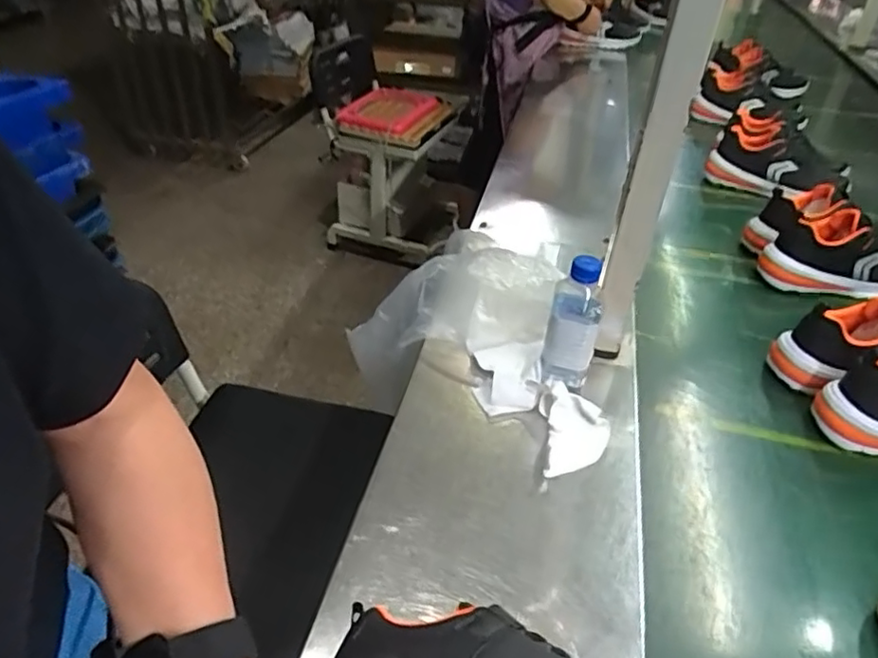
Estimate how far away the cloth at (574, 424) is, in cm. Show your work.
Endpoints: (558, 381), (558, 476)
Actual size ≈ 10.5 cm
Size in the image = 476 − 381 = 95 px
Focal length ≈ 620 px
Depth = focal length × actual size / size in the image = 620 × 10.5 / 95 = 68.5 cm
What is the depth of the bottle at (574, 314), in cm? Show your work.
Endpoints: (591, 254), (563, 384)
Actual size ≈ 15.4 cm
Size in the image = √((591 − 563)² + (384 − 254)²) = 133 px
Depth = focal length × actual size / size in the image = 620 × 15.4 / 133 = 71.8 cm
